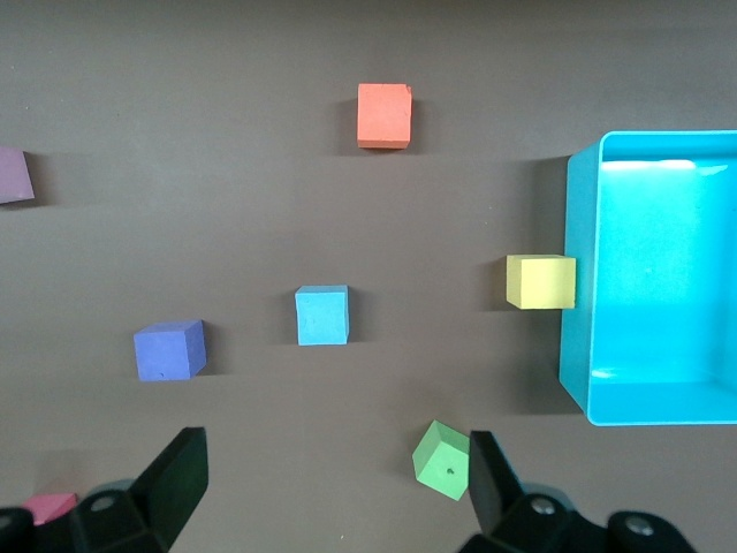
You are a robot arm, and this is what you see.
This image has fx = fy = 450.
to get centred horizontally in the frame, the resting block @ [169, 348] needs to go right.
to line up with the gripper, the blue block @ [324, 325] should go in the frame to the right.
